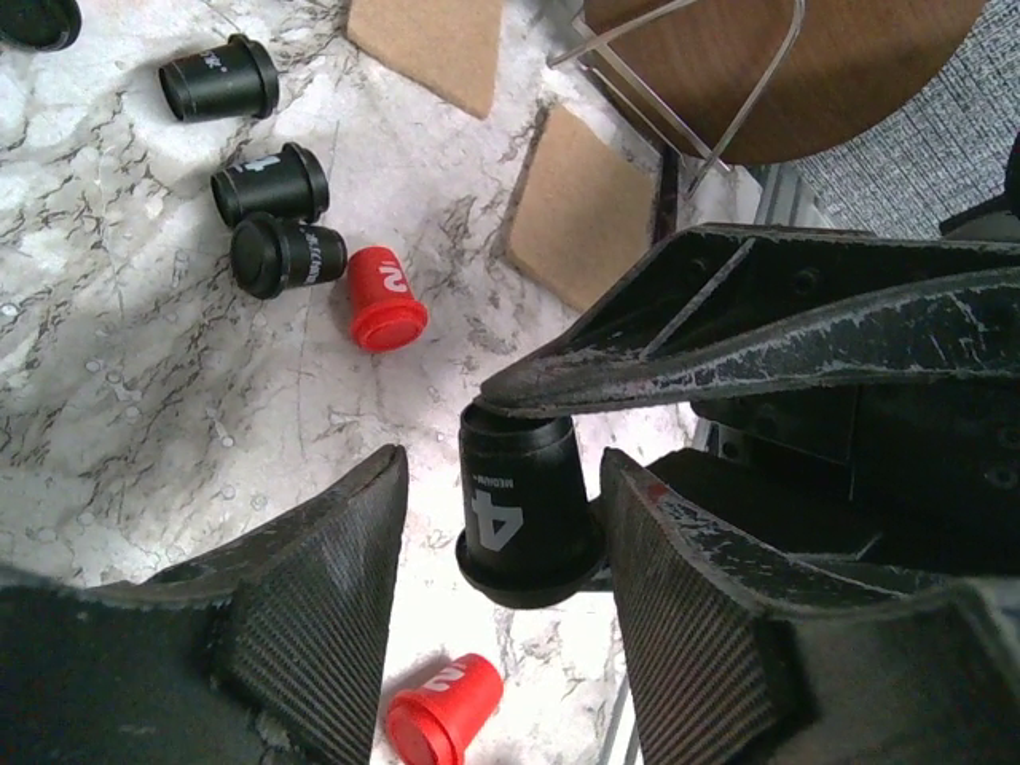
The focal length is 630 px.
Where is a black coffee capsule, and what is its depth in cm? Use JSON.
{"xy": [278, 255], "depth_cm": 25.4}
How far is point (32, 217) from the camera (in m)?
0.236
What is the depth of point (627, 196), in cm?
45.6
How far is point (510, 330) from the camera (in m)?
0.358
